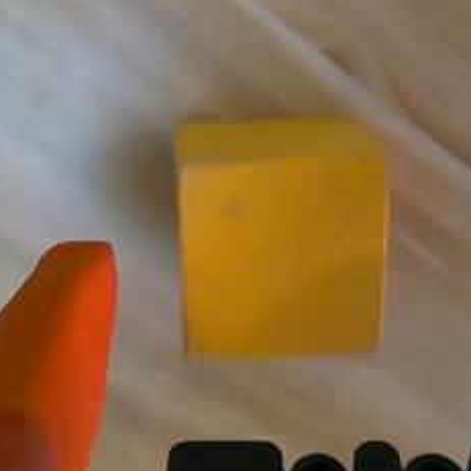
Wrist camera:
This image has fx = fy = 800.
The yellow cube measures 0.04 meters across.
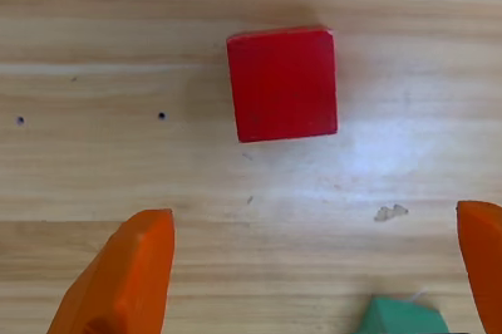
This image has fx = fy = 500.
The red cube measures 0.04 meters across.
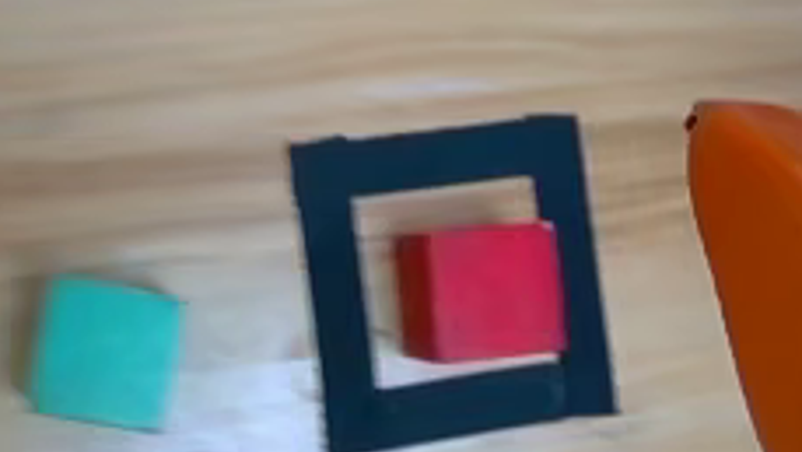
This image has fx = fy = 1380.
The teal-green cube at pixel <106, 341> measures 0.04 meters across.
